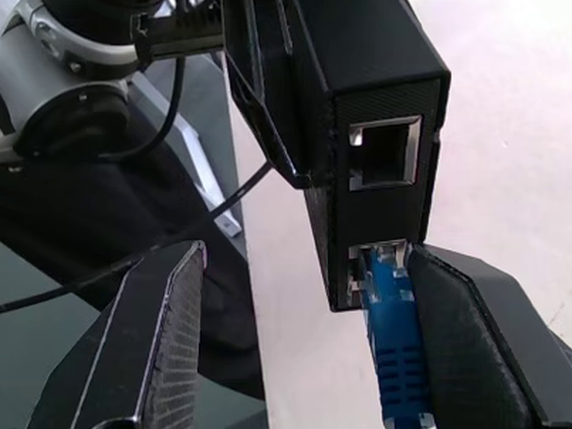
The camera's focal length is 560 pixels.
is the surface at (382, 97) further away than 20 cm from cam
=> No.
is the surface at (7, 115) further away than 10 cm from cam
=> Yes.
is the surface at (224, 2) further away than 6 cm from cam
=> Yes.
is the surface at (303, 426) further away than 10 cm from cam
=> Yes.
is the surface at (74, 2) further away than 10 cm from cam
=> Yes.
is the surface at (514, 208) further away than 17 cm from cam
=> Yes.
